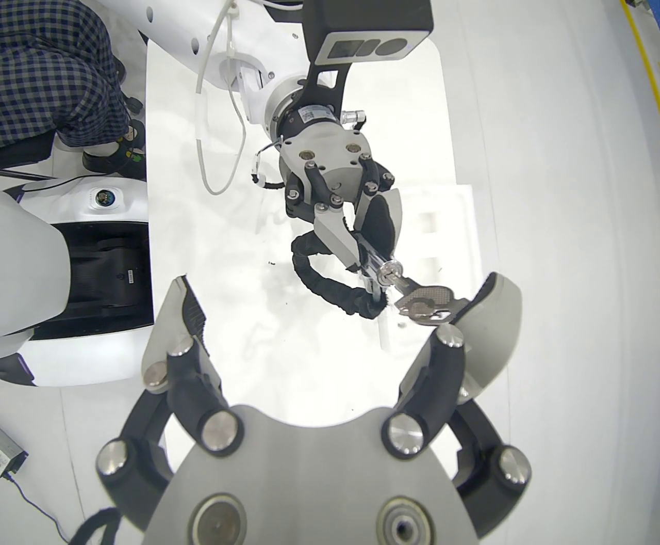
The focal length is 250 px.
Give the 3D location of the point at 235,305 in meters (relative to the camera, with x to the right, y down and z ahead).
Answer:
(-0.155, 0.076, 0.441)

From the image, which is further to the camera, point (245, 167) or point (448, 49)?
point (448, 49)

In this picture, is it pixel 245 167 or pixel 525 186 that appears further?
pixel 525 186

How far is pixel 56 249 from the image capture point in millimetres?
354

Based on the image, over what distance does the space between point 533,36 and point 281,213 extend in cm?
212.3

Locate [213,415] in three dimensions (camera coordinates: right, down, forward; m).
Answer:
(-0.027, 0.038, 0.060)

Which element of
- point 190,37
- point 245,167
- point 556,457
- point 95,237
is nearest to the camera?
point 190,37

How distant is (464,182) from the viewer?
47.73 inches

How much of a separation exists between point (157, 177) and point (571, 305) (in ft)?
6.342

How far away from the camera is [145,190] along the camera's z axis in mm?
653

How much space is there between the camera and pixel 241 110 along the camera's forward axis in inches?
17.82

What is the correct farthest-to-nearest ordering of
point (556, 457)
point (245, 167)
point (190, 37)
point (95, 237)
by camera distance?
point (556, 457) > point (95, 237) > point (245, 167) > point (190, 37)

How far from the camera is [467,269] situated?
47.1 centimetres

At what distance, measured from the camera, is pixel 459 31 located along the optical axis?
1250 millimetres

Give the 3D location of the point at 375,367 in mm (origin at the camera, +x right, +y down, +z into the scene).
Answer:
(104, 204, 475)

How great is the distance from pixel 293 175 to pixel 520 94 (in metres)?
1.834

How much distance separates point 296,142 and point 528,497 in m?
2.056

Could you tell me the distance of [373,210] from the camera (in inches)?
6.81

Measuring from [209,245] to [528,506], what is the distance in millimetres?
2061

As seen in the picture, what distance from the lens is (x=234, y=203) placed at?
446 mm

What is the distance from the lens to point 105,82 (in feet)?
1.867

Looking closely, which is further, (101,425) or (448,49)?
(448,49)

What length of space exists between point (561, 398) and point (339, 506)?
75.00 inches
